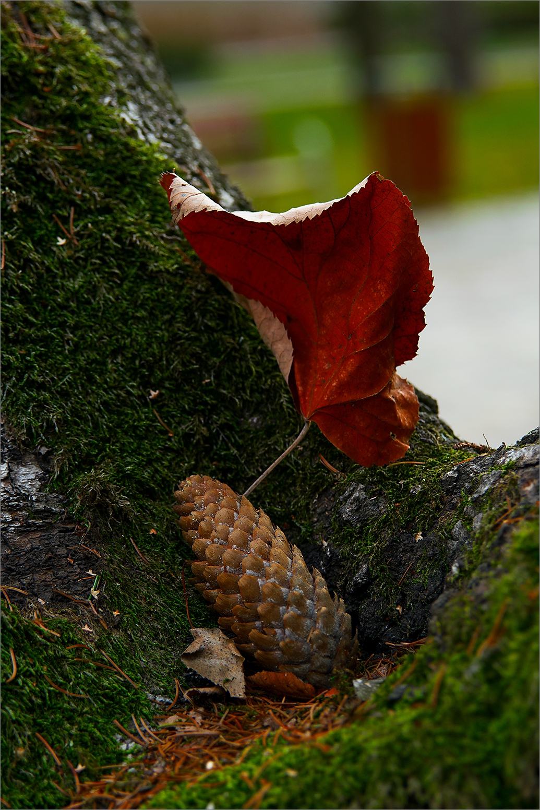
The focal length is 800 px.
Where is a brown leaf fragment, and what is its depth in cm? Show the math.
Location: (216, 660)
Edge pixels: (191, 630), (244, 695)
Apparent size = √((244 − 191)² + (695 − 630)²) = 84 px
Physical size ≈ 3.3 cm
Distance from the camera = focal length × physical size ÷ apparent size = 800 × 3.3 ÷ 84 = 31.4 cm
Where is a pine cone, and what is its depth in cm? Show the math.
Location: (262, 584)
Edge pixels: (181, 482), (332, 671)
Apparent size = √((332 − 181)² + (671 − 482)²) = 242 px
Physical size ≈ 9.5 cm
Distance from the camera = focal length × physical size ÷ apparent size = 800 × 9.5 ÷ 242 = 31.4 cm
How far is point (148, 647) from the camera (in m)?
0.32
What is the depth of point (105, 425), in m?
0.37
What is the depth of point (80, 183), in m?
0.42
